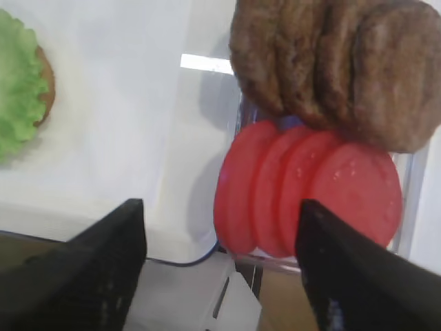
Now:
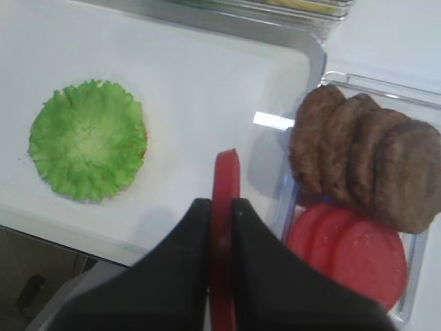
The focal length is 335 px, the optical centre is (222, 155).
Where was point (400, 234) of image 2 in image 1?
[392, 155]
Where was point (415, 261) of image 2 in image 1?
[412, 189]
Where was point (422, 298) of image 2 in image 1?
[425, 233]
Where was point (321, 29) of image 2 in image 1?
out of view
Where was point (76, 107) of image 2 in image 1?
out of view
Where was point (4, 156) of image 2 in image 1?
out of view
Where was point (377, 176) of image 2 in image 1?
[357, 77]
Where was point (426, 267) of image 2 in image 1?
[427, 195]
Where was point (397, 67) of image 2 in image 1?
out of view
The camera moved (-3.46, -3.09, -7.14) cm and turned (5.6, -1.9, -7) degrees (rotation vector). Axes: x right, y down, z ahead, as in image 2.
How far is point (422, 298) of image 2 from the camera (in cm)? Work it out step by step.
In image 1: (425, 233)
Lens distortion: small
Without the rotation = (425, 233) rotated by (-5.6, 1.9, 7) degrees = (434, 297)
Disparity in x = 434 - 422 = 12 px
Pixels from centre = 434 - 222 = 212 px
Depth = (focal length × move right - pixels from centre × move ahead) / disparity = (335 × (-3.46) - 212 × (-7.14)) / 12 = (-1159.1 - (-1513.68)) / 12 = 354.58 / 12 = 29.5 cm
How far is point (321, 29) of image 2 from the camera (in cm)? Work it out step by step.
In image 1: out of view, so can't triangulate
Depth by eye ≈ 31.4 cm
